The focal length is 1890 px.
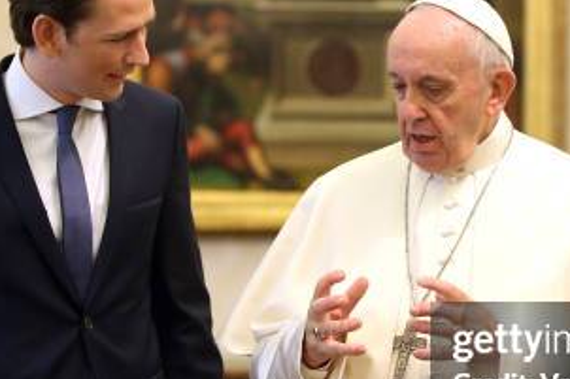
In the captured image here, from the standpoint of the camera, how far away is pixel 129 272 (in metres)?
3.21

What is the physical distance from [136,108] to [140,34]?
8.9 inches

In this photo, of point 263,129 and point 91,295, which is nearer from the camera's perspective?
point 91,295

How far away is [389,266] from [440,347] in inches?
18.1

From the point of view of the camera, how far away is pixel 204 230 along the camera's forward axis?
8.75m

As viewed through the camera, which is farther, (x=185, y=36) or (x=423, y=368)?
(x=185, y=36)

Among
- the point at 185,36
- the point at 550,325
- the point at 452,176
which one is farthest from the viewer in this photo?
the point at 185,36

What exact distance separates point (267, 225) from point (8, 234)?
5599 mm

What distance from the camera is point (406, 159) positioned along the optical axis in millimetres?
3588

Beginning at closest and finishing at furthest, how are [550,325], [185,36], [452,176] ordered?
[550,325]
[452,176]
[185,36]

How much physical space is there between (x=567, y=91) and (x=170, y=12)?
1.90 metres

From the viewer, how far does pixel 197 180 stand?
871 cm

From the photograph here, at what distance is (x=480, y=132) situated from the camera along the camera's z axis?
335 cm

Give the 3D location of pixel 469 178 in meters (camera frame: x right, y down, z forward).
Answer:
(0.34, -0.02, 3.44)

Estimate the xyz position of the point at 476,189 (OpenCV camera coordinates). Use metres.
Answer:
(0.35, 0.00, 3.43)

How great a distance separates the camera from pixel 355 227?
138 inches

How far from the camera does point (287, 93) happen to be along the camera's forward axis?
877 cm

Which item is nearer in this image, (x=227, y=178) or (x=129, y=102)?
(x=129, y=102)

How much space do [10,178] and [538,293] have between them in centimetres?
93

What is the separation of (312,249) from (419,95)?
1.56 ft

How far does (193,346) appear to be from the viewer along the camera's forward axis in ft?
11.0

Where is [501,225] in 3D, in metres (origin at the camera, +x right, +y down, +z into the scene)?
(0.39, 0.06, 3.38)

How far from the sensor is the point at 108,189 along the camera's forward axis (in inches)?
126
